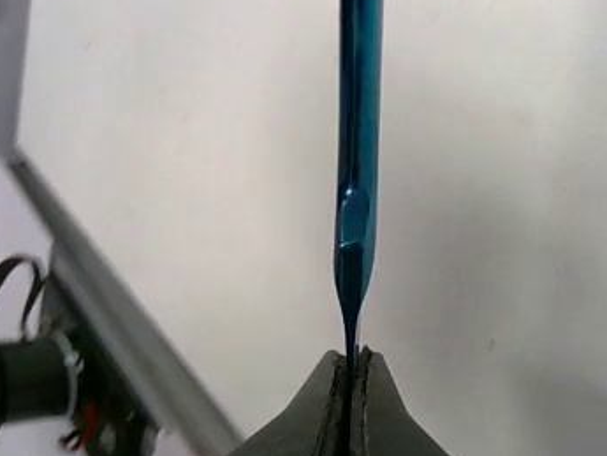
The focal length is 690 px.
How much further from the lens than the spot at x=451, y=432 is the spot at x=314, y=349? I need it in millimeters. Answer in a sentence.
Along the optical axis, the spot at x=314, y=349 lies beyond the spot at x=451, y=432 by 69 mm.
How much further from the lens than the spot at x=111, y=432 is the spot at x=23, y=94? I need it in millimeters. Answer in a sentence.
Along the optical axis, the spot at x=23, y=94 lies beyond the spot at x=111, y=432 by 189 mm.
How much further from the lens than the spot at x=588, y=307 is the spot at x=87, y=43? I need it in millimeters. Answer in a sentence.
Along the optical axis, the spot at x=87, y=43 lies beyond the spot at x=588, y=307 by 348 mm.
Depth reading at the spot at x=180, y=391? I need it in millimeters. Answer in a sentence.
From the lens, the spot at x=180, y=391 is about 429 mm away.
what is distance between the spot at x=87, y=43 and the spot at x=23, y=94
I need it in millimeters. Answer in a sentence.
From the spot at x=87, y=43 to the spot at x=23, y=94 it is 165 mm.
